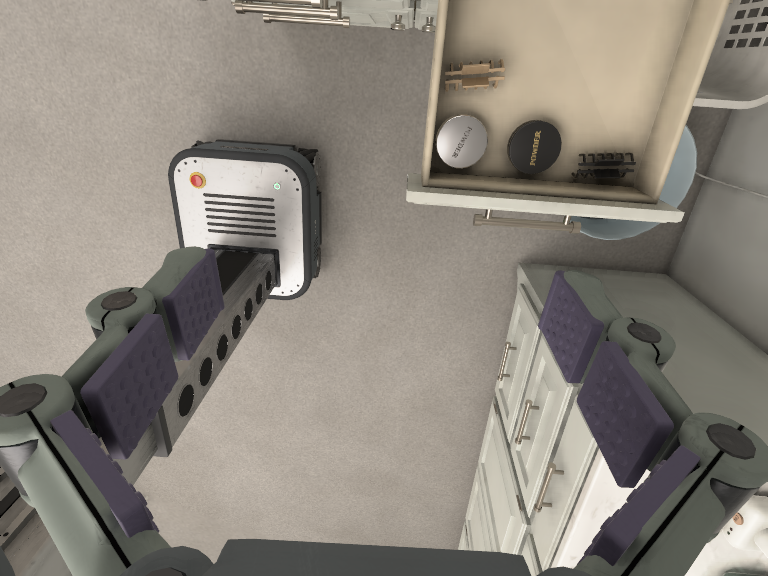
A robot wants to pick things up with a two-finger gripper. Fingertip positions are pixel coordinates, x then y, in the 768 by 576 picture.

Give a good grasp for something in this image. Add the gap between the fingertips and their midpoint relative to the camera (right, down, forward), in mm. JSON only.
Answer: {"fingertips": [[500, 145], [564, 136]], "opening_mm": 87, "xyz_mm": [209, -208, 602]}

